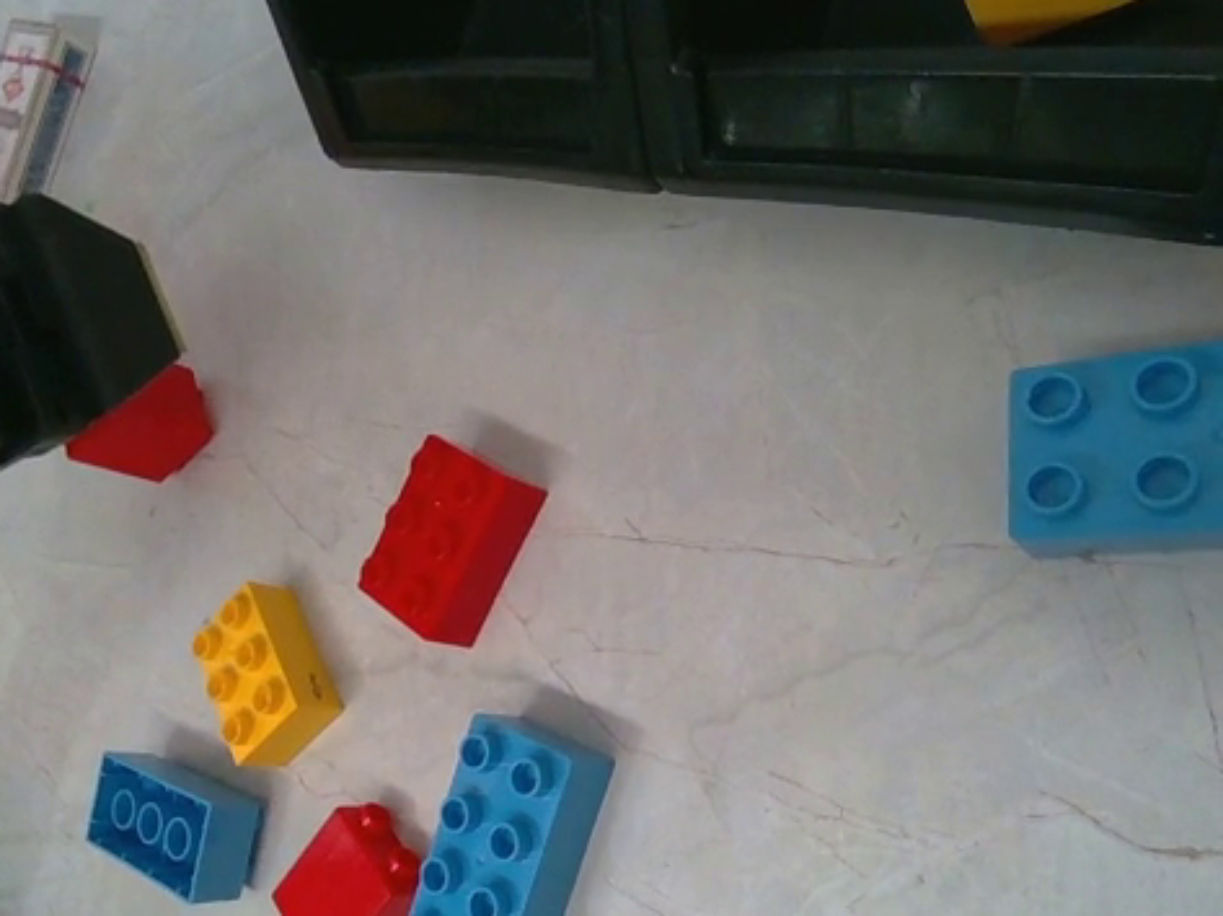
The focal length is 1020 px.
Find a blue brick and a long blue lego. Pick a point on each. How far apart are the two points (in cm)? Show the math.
Blue brick: at (187, 831), depth ≈ 32.4 cm
Long blue lego: at (526, 793), depth ≈ 23.3 cm
Offset in the image plane ≈ 10.7 cm
Depth offset = 32.4 - 23.3 = 9.1 cm
Distance = √(offset in the image plane² + depth offset²) = √(10.7² + 9.1²) = 14.0 cm
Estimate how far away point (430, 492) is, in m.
0.27
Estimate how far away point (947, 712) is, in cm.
20.0
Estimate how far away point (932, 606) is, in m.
0.20
